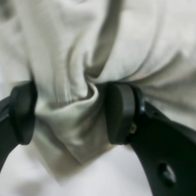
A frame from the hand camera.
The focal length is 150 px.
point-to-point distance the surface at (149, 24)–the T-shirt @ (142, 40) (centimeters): 1.3
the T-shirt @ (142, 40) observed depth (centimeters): 10.4
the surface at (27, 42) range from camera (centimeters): 9.6
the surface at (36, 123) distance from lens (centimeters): 10.3
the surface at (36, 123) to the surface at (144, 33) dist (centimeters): 9.7
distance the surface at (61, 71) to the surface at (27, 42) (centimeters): 3.1
